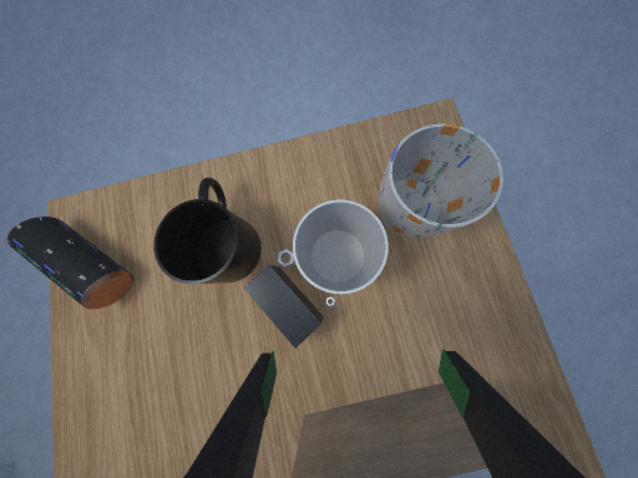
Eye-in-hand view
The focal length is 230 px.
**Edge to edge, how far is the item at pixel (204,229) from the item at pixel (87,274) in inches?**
3

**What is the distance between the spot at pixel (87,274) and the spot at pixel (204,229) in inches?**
5

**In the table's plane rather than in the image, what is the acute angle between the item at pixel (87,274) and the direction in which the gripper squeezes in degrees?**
34

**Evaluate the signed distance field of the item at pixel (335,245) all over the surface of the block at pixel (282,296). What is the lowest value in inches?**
1

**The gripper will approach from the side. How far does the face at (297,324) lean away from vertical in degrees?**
90

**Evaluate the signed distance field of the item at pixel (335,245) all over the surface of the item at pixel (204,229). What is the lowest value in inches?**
2

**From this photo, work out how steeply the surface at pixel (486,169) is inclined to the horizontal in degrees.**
89

